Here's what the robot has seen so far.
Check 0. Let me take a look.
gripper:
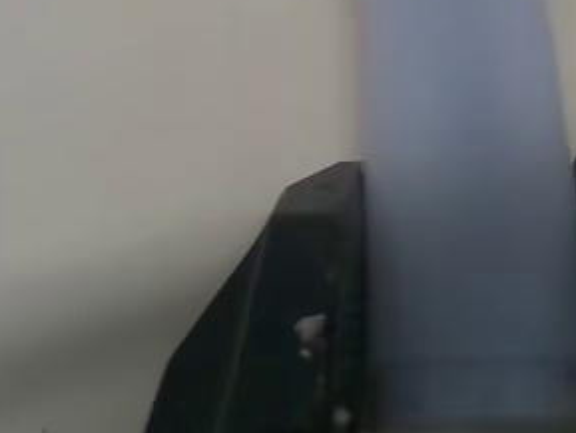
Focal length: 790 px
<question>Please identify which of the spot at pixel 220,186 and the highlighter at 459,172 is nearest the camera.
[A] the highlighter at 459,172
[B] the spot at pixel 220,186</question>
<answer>A</answer>
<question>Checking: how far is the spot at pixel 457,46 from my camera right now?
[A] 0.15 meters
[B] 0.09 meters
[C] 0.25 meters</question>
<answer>B</answer>
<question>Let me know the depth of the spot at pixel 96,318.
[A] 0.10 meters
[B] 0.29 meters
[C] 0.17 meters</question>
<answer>A</answer>
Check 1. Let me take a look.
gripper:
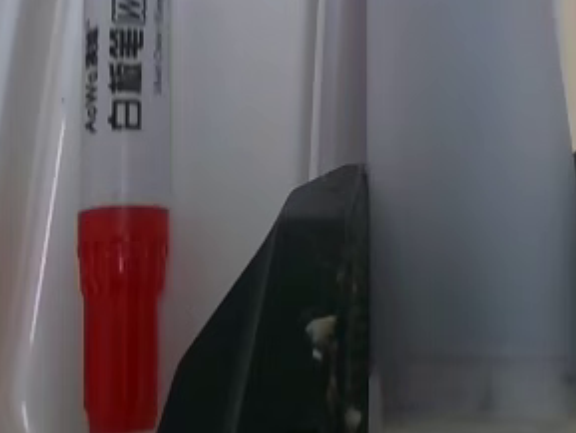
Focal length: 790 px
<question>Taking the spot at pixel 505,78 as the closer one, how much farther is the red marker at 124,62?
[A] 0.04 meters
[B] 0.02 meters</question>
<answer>A</answer>
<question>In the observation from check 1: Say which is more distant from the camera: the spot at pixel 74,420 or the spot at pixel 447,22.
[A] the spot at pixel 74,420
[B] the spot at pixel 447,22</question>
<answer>A</answer>
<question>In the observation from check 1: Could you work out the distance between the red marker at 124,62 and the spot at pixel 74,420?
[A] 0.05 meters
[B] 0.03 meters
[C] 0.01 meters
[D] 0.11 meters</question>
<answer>A</answer>
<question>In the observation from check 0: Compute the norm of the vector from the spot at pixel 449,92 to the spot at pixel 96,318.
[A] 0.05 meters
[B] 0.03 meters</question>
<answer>A</answer>
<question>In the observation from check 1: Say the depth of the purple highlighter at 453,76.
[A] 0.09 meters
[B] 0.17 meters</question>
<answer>A</answer>
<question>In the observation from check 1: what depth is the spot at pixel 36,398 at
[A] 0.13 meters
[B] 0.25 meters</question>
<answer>A</answer>
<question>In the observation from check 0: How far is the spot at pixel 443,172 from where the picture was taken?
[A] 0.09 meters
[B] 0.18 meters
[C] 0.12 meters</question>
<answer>A</answer>
